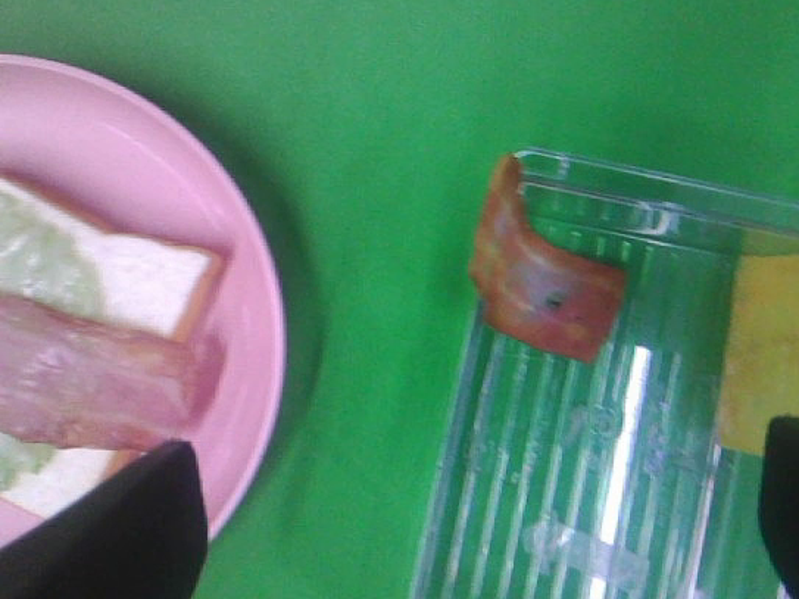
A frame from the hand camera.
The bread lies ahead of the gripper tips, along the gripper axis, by 15.1 cm.
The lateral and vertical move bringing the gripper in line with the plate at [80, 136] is 14.4 cm left and 2.6 cm up.
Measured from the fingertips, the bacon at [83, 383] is 19.3 cm away.
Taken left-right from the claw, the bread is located 14.1 cm left.
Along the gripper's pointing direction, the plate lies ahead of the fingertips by 18.5 cm.
